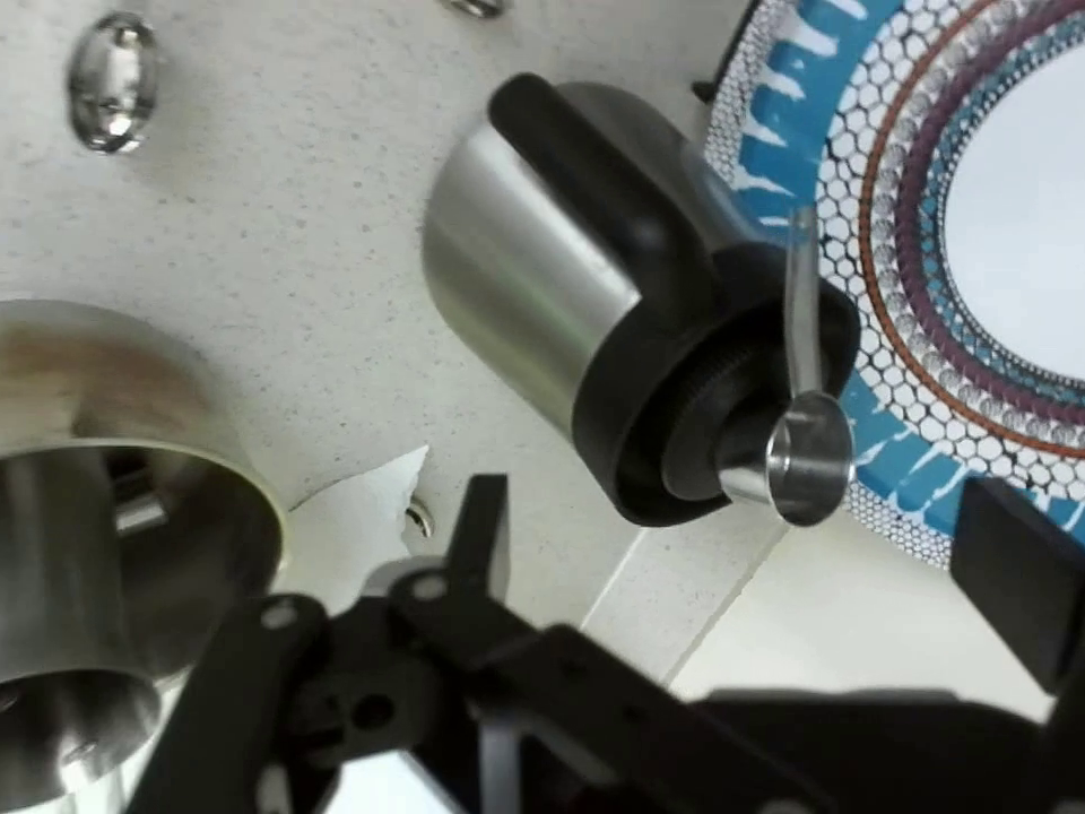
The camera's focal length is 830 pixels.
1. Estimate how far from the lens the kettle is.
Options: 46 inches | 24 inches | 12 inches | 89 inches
12 inches
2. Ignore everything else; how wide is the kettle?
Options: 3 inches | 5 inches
5 inches
